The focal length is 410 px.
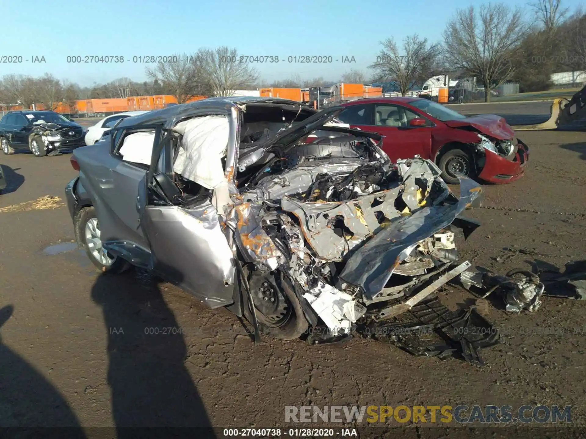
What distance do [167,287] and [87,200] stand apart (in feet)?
4.84

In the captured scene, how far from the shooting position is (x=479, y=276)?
406cm

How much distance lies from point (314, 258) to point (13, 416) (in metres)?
2.39

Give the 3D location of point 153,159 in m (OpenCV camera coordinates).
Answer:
(-1.27, -0.54, 3.70)

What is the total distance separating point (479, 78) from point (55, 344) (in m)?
46.7

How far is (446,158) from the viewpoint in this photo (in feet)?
25.2

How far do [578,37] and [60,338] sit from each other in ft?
127

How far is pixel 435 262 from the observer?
360cm

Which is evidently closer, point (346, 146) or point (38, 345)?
point (38, 345)

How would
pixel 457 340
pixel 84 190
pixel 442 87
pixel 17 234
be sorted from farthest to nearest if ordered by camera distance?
1. pixel 442 87
2. pixel 17 234
3. pixel 84 190
4. pixel 457 340

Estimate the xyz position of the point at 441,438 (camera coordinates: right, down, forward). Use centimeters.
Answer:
(90, 133, 246)

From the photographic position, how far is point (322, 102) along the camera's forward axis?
20375 millimetres

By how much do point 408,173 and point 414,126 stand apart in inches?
175

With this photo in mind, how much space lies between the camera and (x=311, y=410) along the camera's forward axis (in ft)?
9.02

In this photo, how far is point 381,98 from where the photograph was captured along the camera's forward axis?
8.59 m

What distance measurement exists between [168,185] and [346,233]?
1.59m

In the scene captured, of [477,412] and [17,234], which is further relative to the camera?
[17,234]

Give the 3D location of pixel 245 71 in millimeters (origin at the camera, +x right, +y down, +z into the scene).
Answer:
(-3325, -10335, 28250)

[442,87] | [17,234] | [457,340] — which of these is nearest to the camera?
[457,340]

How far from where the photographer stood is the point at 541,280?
4.06 meters

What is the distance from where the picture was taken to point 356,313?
310cm

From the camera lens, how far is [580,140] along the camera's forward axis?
11.8 meters

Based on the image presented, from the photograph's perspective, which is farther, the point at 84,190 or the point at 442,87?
the point at 442,87
